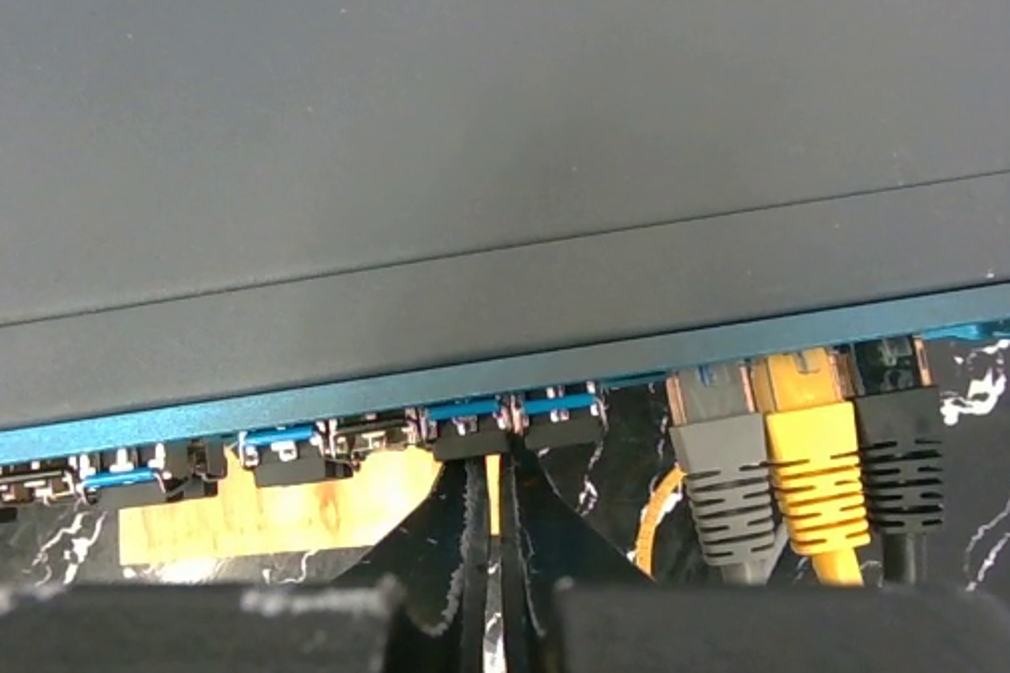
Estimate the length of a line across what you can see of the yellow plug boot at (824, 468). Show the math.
Physical span ≈ 1.3 cm
Opposite edges: (774, 478), (856, 462)
Span in the image = √((856 - 774)² + (478 - 462)²) = 84 px
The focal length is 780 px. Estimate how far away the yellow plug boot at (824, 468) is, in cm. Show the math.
Depth = focal length · physical span / span in the image = 780 · 1.3 / 84 = 12.1 cm
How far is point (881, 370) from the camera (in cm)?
12.3
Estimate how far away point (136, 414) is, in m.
0.117
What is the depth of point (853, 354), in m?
0.124
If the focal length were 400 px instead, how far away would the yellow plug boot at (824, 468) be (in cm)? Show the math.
Depth = focal length · physical span / span in the image = 400 · 1.3 / 84 = 6.2 cm
